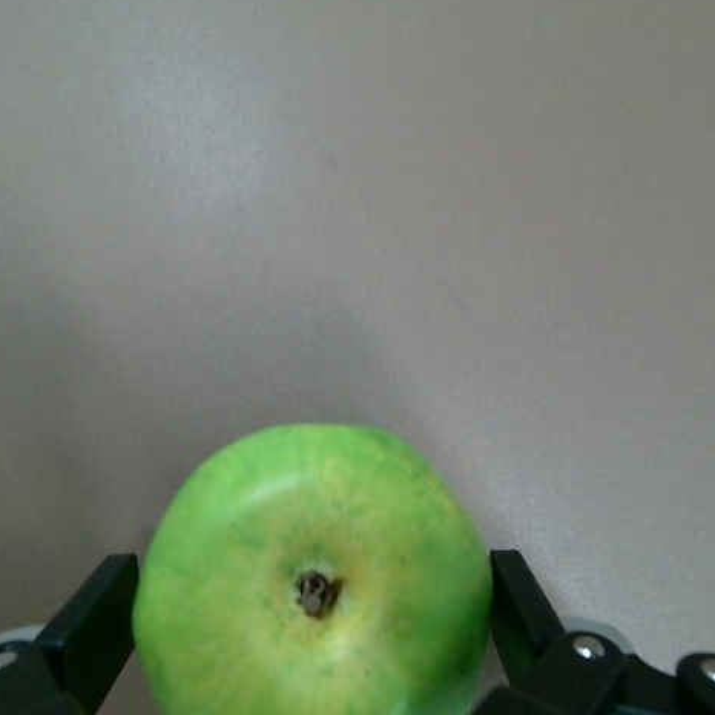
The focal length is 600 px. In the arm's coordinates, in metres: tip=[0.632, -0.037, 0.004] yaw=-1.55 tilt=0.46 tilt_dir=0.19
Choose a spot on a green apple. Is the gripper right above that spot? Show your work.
Green apple: at (319, 570)
Going straight down, the gripper lands at: (314, 565)
Offset right in the picture ≈ 0.008 m
Offset up in the picture ≈ 0.000 m
Picture right, in the arm's axes = (cos(yaw), sin(yaw)) = (cos(-1.55), sin(-1.55)) = (0.021, -1.000)
Picture up, in the arm's axes = (-sin(yaw), cos(yaw)) = (1.000, 0.021)
Move = offset right * picture right + offset up * picture up = 0.008 * (0.021, -1.000) + 0.000 * (1.000, 0.021) = (0.000, -0.008) m
New position = tip + move = (0.632, -0.037) + (0.000, -0.008) = (0.632, -0.045) m
Length of the move = sqrt(0.000^2 + (-0.008)^2) = 0.008 m
Lined up (within 0.02 m)? 0.008 < 0.02, so yes
